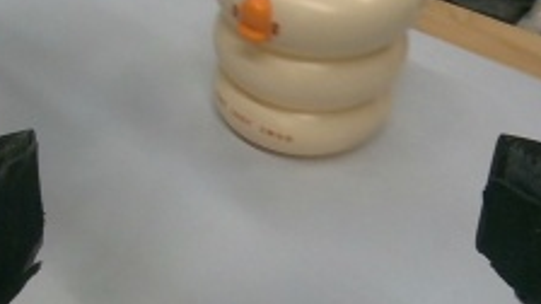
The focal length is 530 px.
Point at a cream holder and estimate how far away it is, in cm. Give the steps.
Position in the image: (288, 102)
Opposite edges: (216, 37), (406, 37)
Apparent size = 406 - 216 = 190 px
True size: about 9.3 cm
Distance from the camera = focal length * true size / apparent size = 530 * 9.3 / 190 = 25.9 cm
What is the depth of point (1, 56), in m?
0.357
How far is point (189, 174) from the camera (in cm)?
27.9
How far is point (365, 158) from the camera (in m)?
0.288
